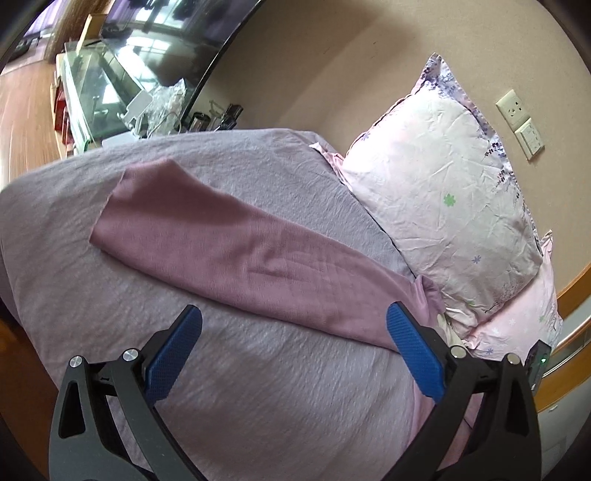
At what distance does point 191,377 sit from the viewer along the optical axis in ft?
0.325

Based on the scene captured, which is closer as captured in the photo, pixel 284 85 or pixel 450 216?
pixel 450 216

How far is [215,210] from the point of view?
0.565 ft

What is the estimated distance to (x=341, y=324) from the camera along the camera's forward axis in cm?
19.7

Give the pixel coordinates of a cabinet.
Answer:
[96, 96]

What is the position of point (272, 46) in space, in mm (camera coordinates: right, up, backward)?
(-65, 564, -474)

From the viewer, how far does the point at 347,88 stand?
48.2 cm

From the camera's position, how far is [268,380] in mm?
127

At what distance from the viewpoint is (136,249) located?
0.376 ft

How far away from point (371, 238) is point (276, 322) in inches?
10.06

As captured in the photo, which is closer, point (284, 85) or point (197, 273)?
point (197, 273)

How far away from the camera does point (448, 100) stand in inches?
12.81

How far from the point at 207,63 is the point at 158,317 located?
60.9 cm

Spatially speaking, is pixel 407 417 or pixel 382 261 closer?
pixel 407 417

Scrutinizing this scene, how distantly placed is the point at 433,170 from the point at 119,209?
0.442 m

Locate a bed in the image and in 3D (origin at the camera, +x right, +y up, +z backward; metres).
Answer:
(259, 389), at (-0.023, -0.092, -0.120)

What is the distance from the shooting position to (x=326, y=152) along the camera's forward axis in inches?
17.36

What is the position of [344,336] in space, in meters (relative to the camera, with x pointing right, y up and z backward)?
(0.045, -0.088, -0.195)

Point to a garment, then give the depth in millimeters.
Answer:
(259,266), 177 millimeters

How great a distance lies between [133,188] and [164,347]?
0.116 m
